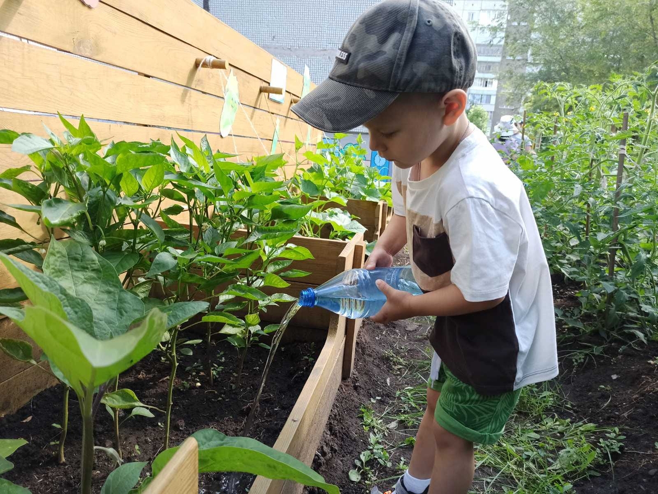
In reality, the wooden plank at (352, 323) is 0.04 m wide.
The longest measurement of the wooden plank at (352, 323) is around 0.38 m.
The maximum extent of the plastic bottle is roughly 0.30 m.
